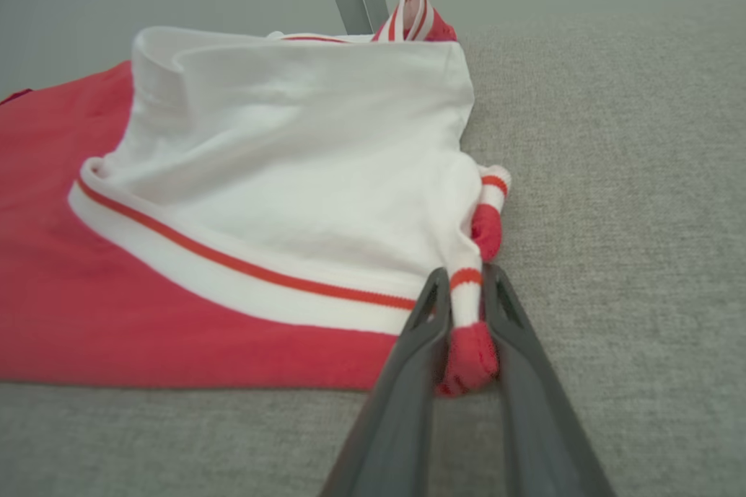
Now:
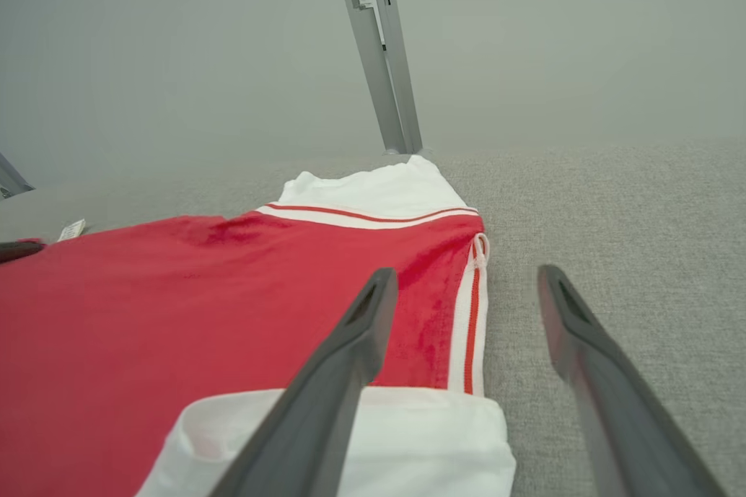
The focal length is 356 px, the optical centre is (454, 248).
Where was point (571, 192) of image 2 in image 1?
[570, 50]
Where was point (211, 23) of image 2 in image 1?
out of view
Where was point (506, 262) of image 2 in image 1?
[483, 130]
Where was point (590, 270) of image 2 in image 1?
[598, 130]
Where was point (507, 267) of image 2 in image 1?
[485, 136]
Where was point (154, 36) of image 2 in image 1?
out of view
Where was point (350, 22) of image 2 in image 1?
out of view
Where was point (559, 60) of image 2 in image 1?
out of view
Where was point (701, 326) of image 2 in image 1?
out of view
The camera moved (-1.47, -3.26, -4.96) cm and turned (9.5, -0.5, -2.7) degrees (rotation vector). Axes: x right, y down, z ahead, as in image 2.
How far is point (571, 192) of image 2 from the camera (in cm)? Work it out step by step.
Match in image 1: (570, 50)
Lens distortion: small
Corrected for the turn = (570, 50) rotated by (-9.5, 0.5, 2.7) degrees = (572, 126)
Shift in y = 126 - 192 = -66 px
Pixels from centre = 126 - 248 = -122 px
Depth = (focal length · move down - pixels from centre · move ahead) / shift = (356 · (-3.26) - (-122) · (-4.96)) / (-66) = (-1160.56 - 605.12) / (-66) = -1765.68 / (-66) = 26.8 cm
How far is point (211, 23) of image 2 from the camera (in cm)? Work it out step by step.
Match in image 1: out of view, so can't triangulate
Estimated depth ≈ 56.7 cm
